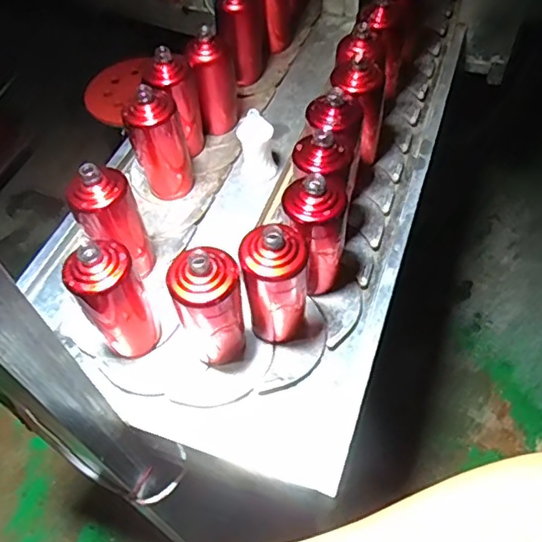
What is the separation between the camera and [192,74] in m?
0.946

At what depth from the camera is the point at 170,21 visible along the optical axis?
1512mm

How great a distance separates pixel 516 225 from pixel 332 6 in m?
0.983

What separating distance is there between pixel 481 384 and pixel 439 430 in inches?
7.18

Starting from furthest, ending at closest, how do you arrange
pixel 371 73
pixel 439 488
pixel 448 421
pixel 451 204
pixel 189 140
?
pixel 451 204
pixel 448 421
pixel 189 140
pixel 371 73
pixel 439 488

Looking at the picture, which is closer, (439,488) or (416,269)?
(439,488)

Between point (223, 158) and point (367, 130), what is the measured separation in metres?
0.263

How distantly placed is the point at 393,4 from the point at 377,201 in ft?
1.142

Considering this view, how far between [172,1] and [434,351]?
1.168m

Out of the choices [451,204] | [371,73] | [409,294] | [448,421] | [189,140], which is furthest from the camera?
[451,204]

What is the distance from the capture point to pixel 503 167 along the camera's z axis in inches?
72.25

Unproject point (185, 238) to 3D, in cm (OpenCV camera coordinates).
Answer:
(-14.0, -5.3, 92.1)

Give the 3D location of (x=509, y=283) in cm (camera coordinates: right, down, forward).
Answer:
(70.3, 3.7, 166.4)

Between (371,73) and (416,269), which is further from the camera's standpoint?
(416,269)

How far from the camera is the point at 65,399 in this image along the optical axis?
573mm

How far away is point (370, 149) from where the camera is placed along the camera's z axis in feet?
3.280

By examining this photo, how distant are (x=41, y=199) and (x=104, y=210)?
1.506 metres

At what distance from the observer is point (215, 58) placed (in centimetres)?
97.0

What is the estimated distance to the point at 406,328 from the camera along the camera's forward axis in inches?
61.21

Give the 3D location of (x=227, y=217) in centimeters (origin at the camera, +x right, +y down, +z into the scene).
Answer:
(-7.2, -9.0, 94.3)

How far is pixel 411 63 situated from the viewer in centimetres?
115.1

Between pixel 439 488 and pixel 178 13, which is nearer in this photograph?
pixel 439 488

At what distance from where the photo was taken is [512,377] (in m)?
1.502
